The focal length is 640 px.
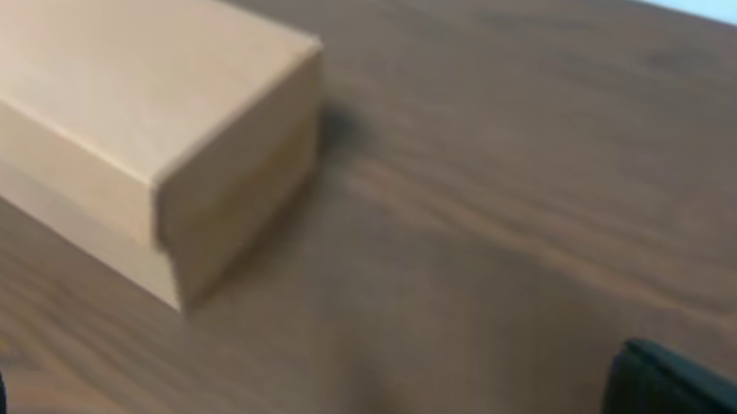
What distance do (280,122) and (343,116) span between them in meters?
0.13

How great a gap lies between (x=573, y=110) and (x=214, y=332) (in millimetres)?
306

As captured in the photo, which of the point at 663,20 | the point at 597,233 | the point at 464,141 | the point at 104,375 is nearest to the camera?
the point at 104,375

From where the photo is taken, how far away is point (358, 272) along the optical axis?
0.36m

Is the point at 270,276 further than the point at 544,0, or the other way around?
the point at 544,0

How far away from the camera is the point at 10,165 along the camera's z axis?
0.33 metres

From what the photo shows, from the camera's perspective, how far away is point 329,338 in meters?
0.33

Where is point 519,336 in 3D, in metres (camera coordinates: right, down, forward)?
(0.077, 0.067, 0.347)

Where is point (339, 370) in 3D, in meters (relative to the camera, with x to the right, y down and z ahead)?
(-0.016, 0.080, 0.322)

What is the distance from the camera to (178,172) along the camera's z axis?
0.26 meters

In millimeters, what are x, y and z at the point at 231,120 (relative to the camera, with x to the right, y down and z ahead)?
(-63, -40, 284)

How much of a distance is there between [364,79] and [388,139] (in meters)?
0.07

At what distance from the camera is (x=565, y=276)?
1.236 ft

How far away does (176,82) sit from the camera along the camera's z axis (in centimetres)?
29.4

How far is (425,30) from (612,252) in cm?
24.4

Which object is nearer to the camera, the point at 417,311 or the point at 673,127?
the point at 417,311

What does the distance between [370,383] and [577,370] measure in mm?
105

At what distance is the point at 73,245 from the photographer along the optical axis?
0.35 m

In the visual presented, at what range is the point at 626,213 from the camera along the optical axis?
41.5 cm

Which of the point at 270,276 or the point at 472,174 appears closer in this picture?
the point at 270,276

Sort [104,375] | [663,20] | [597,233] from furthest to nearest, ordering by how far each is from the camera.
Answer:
[663,20] → [597,233] → [104,375]

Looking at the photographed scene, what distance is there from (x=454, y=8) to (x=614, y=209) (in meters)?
0.24

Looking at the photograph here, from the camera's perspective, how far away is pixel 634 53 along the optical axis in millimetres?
537
